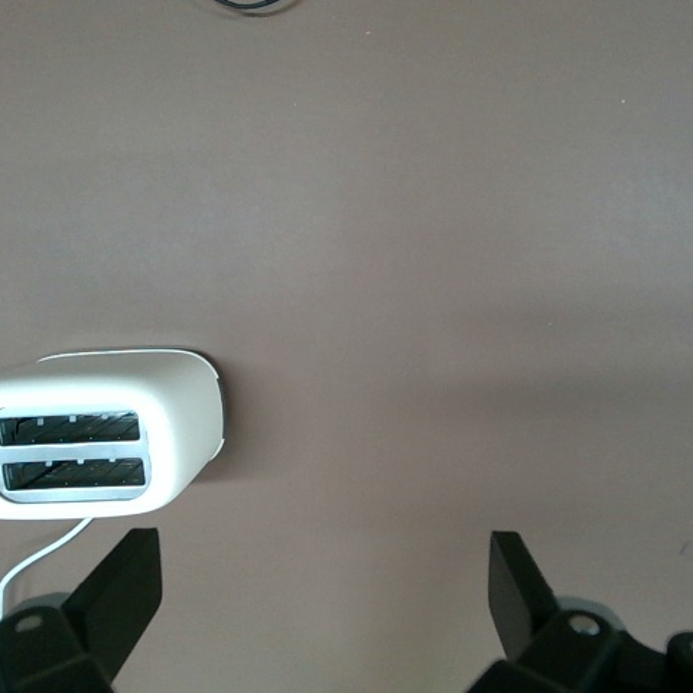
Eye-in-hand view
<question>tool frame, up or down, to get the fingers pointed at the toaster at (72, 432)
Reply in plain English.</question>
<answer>For pointing at the toaster at (72, 432), the required vertical shift in the tool frame is down.</answer>
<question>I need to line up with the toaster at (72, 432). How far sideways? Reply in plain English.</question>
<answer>258 mm to the left to line up with the toaster at (72, 432).</answer>
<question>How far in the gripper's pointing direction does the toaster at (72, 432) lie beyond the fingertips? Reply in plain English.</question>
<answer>Around 353 mm forward.</answer>
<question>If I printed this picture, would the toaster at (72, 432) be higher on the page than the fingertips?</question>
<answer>Yes.</answer>
